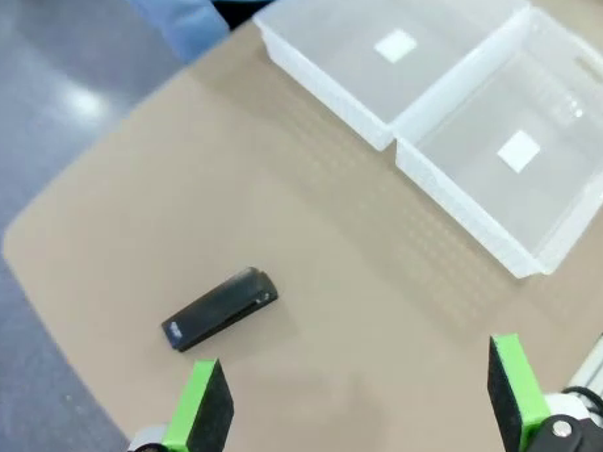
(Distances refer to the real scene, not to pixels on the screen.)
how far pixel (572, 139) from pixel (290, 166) ~36.2 cm
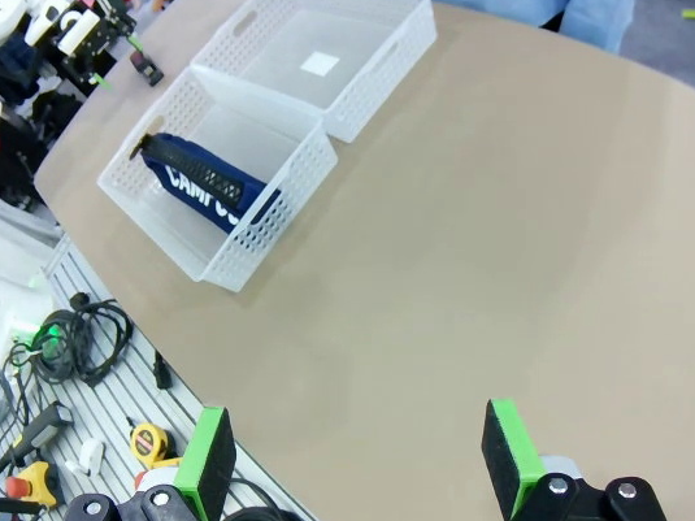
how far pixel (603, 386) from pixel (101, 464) ~75.0 cm
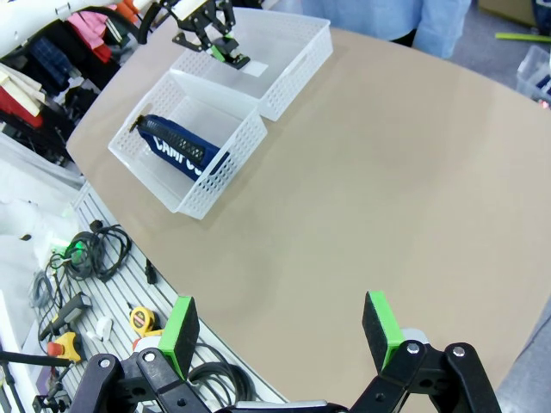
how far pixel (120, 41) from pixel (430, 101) ~188.5 cm
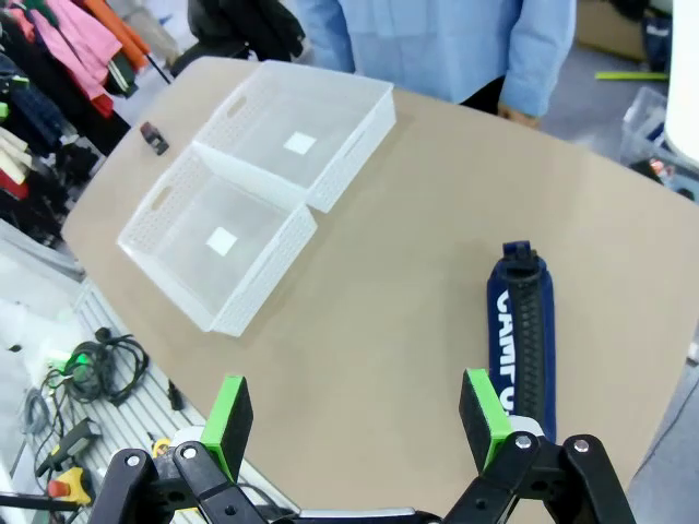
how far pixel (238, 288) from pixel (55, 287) ~194.1 cm
